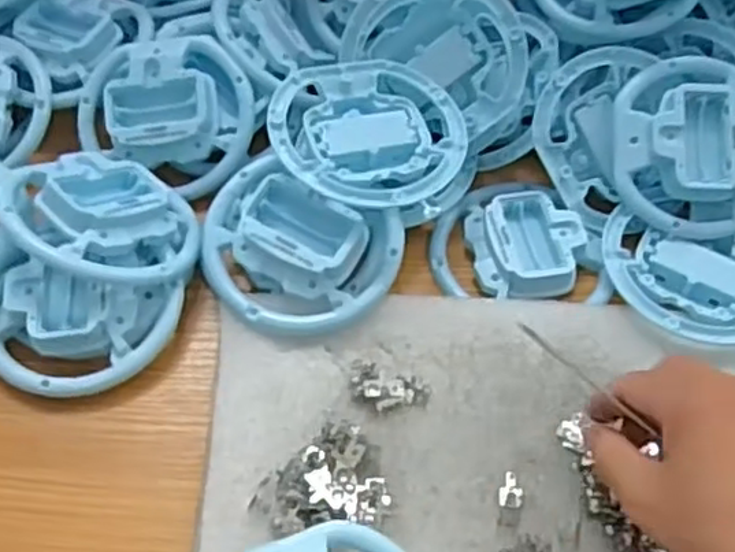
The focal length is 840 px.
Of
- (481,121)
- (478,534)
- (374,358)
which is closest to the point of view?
(478,534)

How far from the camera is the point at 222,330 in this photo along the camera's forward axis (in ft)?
1.43

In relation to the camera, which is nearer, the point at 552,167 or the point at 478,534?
the point at 478,534

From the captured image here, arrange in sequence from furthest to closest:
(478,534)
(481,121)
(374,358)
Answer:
(481,121)
(374,358)
(478,534)

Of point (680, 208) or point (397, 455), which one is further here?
point (680, 208)

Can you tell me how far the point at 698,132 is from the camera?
462 millimetres

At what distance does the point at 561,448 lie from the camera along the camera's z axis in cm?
40.0

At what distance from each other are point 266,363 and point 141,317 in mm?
72

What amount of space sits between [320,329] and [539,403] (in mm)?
116

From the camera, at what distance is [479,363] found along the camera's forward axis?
42.8 cm

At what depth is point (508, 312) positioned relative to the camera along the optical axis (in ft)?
1.45

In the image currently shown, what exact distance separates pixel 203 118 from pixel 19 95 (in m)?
0.12

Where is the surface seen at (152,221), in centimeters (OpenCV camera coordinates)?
(-11.3, -2.9, 44.4)

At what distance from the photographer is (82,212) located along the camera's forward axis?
0.41m

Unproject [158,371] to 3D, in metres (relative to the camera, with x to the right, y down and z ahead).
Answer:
(-0.109, 0.050, 0.439)

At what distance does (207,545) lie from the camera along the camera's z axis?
374 mm

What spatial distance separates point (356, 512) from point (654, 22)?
0.33 m

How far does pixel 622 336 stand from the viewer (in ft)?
1.43

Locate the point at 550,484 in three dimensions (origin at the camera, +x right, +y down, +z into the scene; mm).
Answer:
(85, 96, 390)

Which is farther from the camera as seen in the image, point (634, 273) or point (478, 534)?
point (634, 273)

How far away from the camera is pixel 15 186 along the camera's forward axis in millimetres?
432

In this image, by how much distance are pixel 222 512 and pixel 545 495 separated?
0.15 m

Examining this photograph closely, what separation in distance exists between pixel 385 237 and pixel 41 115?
22.2 cm
